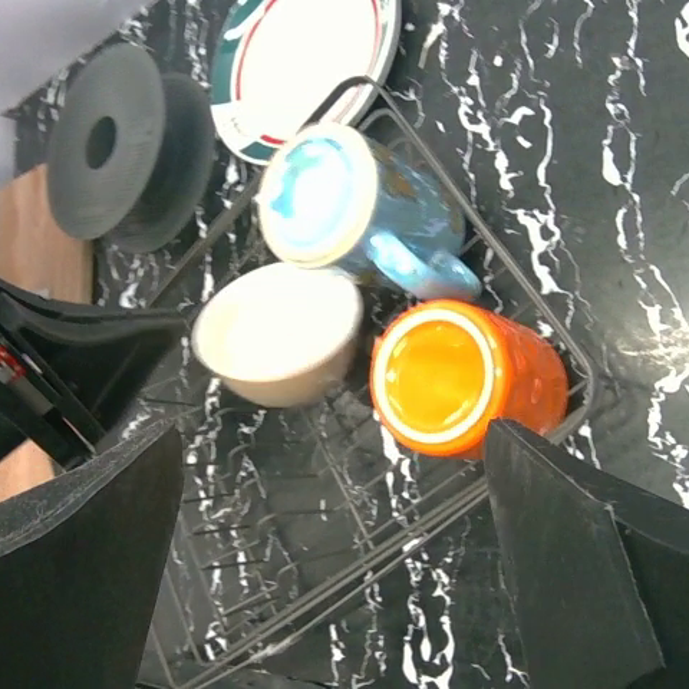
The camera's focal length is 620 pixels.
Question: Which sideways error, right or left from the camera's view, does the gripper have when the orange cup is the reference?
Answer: left

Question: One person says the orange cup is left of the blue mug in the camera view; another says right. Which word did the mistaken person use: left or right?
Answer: left

